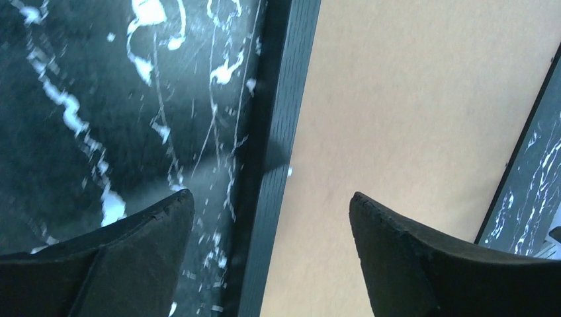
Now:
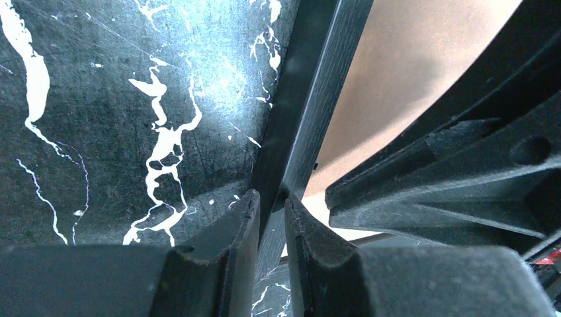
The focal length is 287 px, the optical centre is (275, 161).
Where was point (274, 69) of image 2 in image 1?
[223, 266]
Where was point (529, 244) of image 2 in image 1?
out of view
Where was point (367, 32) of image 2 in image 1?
[280, 242]
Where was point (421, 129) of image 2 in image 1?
moved
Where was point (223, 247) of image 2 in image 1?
on the gripper
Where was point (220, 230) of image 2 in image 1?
on the gripper
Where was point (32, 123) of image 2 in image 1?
out of view
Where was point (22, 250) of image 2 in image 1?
on the gripper
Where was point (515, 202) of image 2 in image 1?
out of view
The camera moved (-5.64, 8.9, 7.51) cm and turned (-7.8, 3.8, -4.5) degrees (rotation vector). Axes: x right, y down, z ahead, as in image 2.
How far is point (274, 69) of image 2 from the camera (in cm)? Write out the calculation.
Match in image 1: (223, 266)
Lens distortion: small
With the camera's turn undone = (223, 266) rotated by (7.8, -3.8, 4.5) degrees = (199, 220)
Parallax in y = 220 - 69 = 151 px
Pixels from centre = 220 - 161 = 59 px
Depth = (focal length * move down - pixels from centre * move ahead) / parallax = (287 * 8.9 - 59 * 7.51) / 151 = (2554.3 - 443.09) / 151 = 2111.21 / 151 = 14.0 cm
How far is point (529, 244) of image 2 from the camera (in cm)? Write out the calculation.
Match in image 1: out of view, so can't triangulate
Depth ~ 11.1 cm
